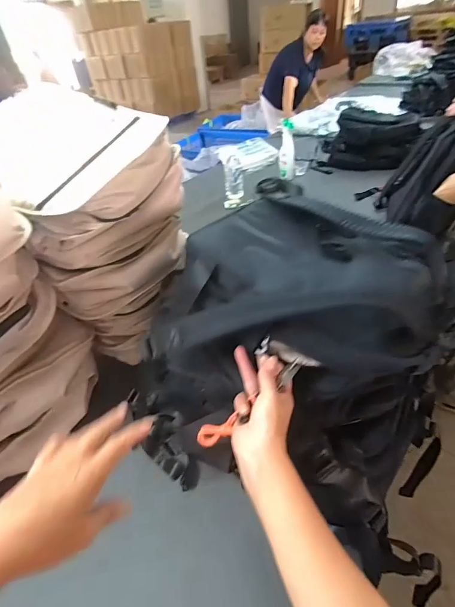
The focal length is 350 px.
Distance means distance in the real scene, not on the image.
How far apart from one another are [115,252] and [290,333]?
1.198 ft

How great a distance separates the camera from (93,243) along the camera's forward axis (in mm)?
583

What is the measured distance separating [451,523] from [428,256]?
3.893 ft

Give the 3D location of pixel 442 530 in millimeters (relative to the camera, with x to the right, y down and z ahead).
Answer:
(739, 780, 1193)

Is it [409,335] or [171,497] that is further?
[171,497]

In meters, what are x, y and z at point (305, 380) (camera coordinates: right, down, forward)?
(0.098, 0.098, 0.440)

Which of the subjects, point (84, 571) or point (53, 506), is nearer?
point (53, 506)

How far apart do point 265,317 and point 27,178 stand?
63.0 cm

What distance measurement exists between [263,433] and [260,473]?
0.039m

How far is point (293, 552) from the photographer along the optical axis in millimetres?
312

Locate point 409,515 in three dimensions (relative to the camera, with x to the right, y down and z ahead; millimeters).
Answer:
(639, 744, 1214)

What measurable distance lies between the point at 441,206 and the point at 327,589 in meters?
0.999

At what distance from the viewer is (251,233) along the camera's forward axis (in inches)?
22.55

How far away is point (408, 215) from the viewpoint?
1046mm

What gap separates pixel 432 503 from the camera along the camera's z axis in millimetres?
1232

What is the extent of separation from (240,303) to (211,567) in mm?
482

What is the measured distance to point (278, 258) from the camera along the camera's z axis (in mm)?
538

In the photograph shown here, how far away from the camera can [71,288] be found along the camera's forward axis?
630 millimetres

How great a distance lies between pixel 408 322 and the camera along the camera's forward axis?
1.358ft

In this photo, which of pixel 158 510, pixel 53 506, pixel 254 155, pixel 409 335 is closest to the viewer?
pixel 53 506

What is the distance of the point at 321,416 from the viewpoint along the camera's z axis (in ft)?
1.468

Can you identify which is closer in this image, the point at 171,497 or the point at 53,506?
the point at 53,506

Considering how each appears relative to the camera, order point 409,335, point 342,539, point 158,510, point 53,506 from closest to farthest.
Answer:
1. point 53,506
2. point 409,335
3. point 342,539
4. point 158,510
